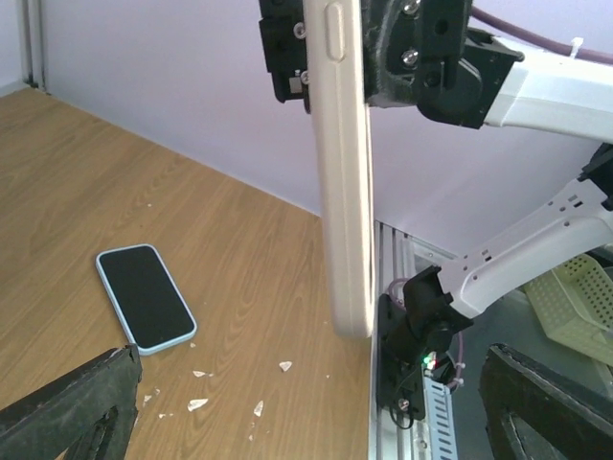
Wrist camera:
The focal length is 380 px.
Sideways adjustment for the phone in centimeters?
Left 17.6 cm
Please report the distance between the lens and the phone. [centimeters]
Approx. 44.1 cm
